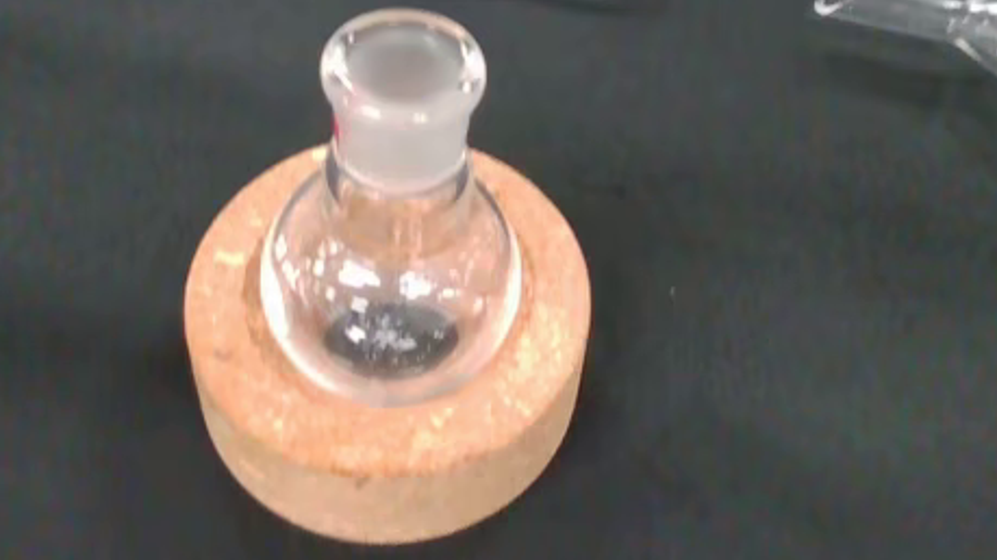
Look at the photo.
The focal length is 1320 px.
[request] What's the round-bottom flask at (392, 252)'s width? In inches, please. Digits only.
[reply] 1.6
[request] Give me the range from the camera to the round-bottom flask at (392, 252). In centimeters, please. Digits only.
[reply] 23.4
